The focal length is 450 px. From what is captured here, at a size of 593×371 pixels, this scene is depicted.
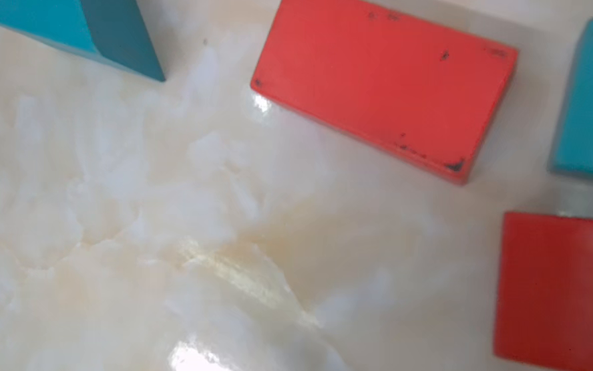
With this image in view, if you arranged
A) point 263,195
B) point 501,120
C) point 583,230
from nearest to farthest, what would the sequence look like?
point 583,230 → point 501,120 → point 263,195

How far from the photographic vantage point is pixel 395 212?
4.74 inches

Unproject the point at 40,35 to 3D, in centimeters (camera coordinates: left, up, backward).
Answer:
(7.6, 4.1, -13.7)

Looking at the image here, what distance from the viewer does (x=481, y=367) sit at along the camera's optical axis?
108 mm

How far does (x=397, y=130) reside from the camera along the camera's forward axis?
10.7 centimetres

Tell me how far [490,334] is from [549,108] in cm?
5.3

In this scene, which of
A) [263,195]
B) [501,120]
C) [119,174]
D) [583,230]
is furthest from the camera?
[119,174]

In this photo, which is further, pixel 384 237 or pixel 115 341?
pixel 115 341

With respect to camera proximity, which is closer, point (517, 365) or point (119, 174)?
point (517, 365)

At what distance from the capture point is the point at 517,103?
0.364 feet

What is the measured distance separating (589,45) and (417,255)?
0.057 metres

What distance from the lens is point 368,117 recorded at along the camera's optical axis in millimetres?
110

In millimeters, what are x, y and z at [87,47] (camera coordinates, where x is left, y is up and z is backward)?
(58, 36, -129)

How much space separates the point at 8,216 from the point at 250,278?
0.112 metres

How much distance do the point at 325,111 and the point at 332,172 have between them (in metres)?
0.020

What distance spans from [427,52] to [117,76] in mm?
111

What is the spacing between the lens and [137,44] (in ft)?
0.486

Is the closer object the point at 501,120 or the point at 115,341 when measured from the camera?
the point at 501,120

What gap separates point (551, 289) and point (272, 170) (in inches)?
3.10

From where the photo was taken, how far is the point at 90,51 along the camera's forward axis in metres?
0.128

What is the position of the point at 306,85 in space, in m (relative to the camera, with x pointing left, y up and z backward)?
(-0.003, 0.024, -0.117)

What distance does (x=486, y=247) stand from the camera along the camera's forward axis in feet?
0.363

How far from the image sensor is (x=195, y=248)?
0.144 m
